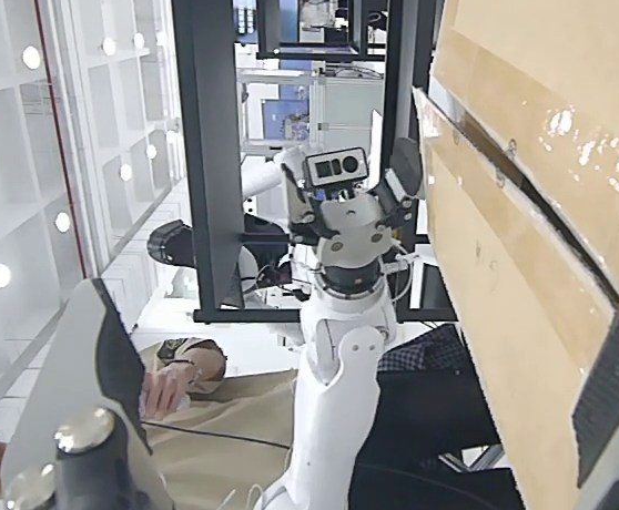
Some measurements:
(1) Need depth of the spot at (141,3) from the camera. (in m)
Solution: About 5.291 meters.
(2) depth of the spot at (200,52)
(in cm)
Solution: It's 77.4 centimeters away.
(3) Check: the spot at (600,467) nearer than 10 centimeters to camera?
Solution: Yes
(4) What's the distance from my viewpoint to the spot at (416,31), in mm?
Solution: The depth is 743 millimeters.
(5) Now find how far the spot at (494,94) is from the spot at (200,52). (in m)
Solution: About 0.647 meters apart.
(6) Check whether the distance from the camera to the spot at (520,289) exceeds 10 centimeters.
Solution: Yes
